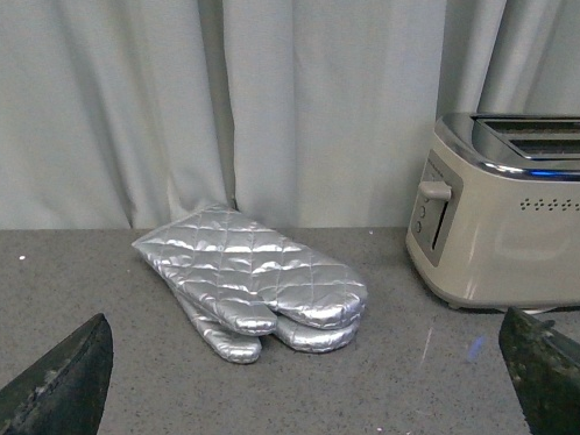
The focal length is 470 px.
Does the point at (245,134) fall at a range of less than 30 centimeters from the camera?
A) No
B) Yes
A
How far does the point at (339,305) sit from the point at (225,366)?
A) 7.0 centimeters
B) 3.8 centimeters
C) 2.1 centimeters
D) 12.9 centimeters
D
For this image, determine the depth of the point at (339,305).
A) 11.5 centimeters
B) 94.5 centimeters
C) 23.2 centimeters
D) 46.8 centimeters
D
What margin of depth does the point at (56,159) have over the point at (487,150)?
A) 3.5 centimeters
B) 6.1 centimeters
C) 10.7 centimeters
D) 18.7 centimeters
C
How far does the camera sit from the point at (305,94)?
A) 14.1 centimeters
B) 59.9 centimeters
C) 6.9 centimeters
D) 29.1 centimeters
B
